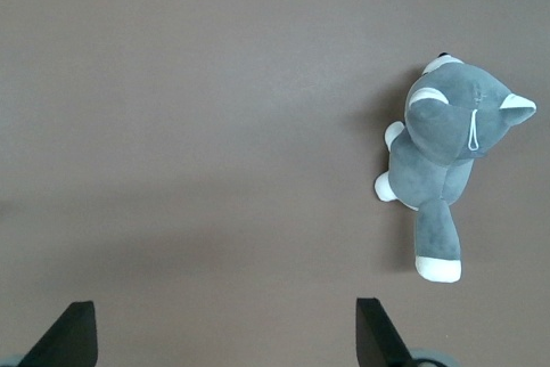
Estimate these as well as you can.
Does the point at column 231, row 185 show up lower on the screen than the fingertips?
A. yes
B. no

B

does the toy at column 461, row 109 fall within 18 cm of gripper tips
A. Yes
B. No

B

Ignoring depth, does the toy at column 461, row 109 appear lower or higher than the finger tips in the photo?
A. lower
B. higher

B

